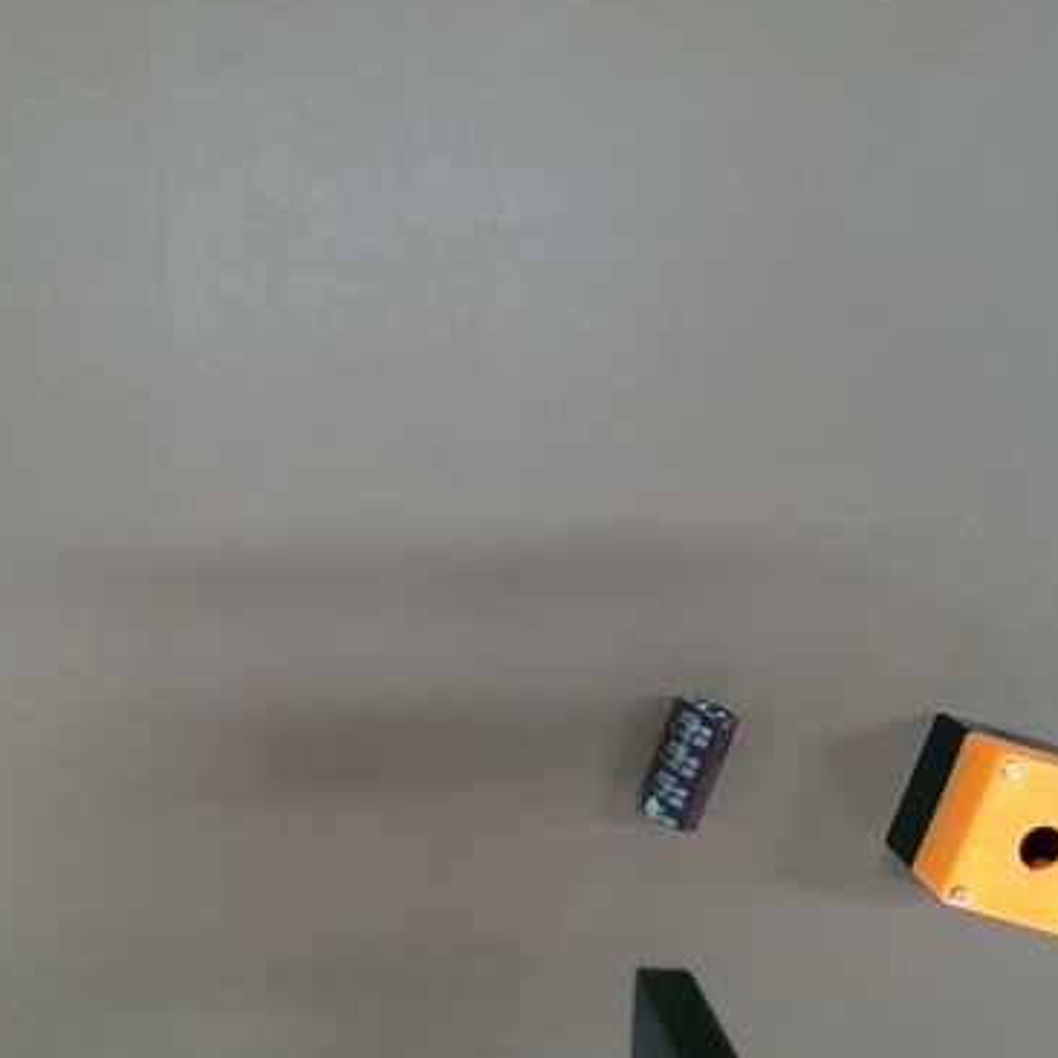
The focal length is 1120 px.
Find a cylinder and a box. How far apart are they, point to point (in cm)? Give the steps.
Cylinder: at (692, 761), depth ~ 54.3 cm
Box: at (1018, 828), depth ~ 51.1 cm
Difference in the image plane ~ 14.5 cm
Depth difference = 54.3 - 51.1 = 3.2 cm
Total distance = sqrt(difference in the image plane**2 + depth difference**2) = sqrt(14.5**2 + 3.2**2) = 14.8 cm
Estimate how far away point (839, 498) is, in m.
0.544
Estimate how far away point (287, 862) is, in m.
0.583
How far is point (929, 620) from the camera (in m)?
0.555
